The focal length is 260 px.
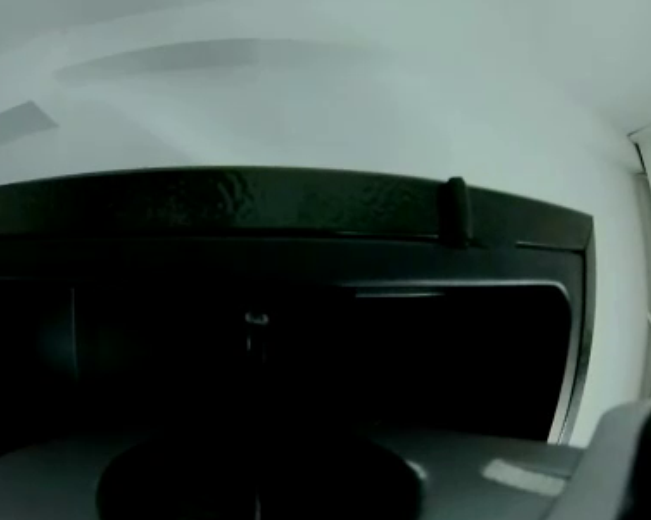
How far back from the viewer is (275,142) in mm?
476

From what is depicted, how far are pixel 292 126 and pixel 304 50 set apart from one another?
0.195m

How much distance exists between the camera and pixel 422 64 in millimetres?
568

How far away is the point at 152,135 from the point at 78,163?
0.584ft

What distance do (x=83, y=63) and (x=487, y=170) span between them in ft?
3.234

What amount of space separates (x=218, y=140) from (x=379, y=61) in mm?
416

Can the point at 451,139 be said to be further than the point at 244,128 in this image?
Yes

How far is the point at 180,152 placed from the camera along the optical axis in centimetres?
42.8

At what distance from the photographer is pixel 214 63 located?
1.444ft

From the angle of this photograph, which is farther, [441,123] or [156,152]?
[441,123]

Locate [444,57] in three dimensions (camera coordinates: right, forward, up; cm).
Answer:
(33.5, 58.5, 51.6)

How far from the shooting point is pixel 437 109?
57.4 cm

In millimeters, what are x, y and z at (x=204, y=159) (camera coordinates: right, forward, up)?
(-221, 440, 195)

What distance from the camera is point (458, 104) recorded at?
1.944 feet

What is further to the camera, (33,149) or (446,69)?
(446,69)

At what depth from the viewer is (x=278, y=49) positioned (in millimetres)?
473

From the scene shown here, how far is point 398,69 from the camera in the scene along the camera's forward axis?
1.805ft

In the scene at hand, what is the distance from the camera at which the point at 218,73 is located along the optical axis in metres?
0.444

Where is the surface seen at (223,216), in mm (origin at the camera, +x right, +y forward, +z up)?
(-30, 73, 13)

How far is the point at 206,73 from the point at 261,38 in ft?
0.475

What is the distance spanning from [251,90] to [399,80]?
1.118 ft
